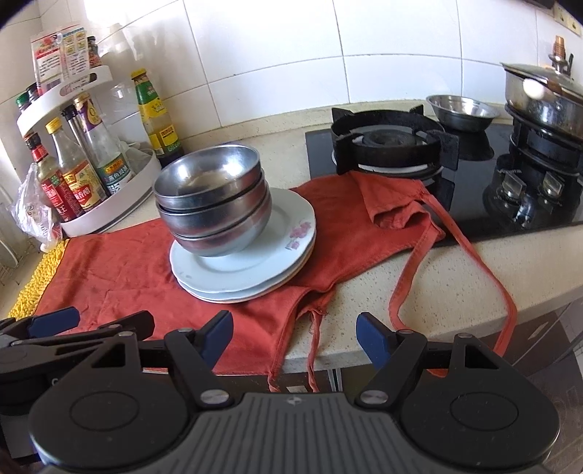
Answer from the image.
Query: camera to the point at (116,253) distance pls
Answer in centimetres.
Result: 40.0 centimeters.
Query: Depth to the point at (362,34), please. Answer in centimetres.
Result: 47.3 centimeters.
Query: distance from camera to the point at (114,97)? Answer in centimetres.
Result: 53.8 centimeters.
Query: Which is closer: the point at (224,458), the point at (378,92)?
Result: The point at (224,458).
Query: the depth at the point at (202,167)? Answer in centimetres.
Result: 29.4 centimeters.
Query: Please report the distance between the lens and the point at (166,219). Answer in centimetres.
Result: 24.6 centimeters.
Query: How far do you reckon the point at (224,458) is from the point at (114,97)? Answer in centimetres.
Result: 83.3 centimeters.
